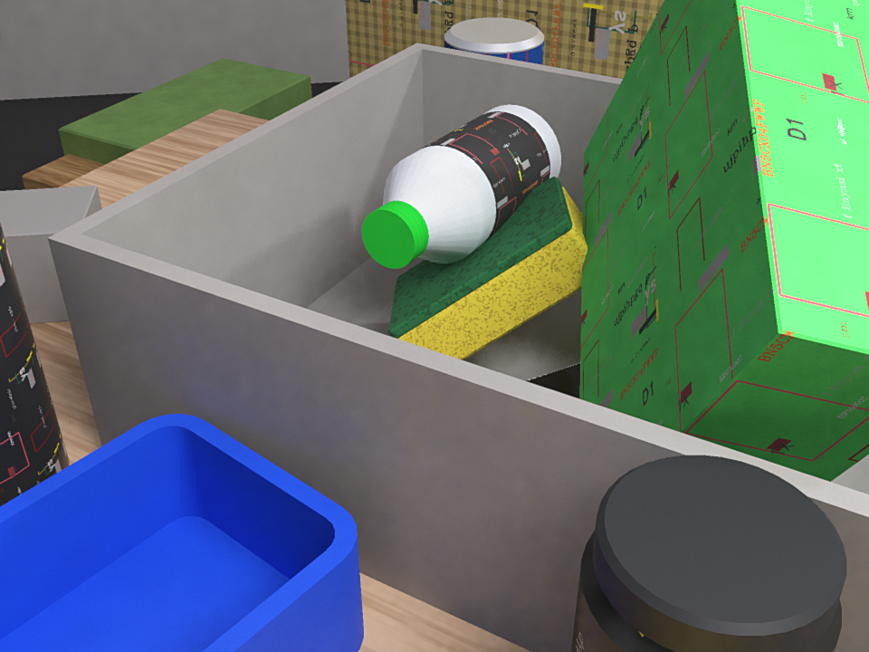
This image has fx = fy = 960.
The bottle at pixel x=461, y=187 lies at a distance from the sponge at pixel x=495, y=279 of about 4.8 cm.
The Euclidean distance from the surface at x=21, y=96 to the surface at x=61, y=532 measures 303.2 cm.
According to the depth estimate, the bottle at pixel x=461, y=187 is 46.7 cm from the camera.
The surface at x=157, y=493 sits 41.4 cm from the camera.
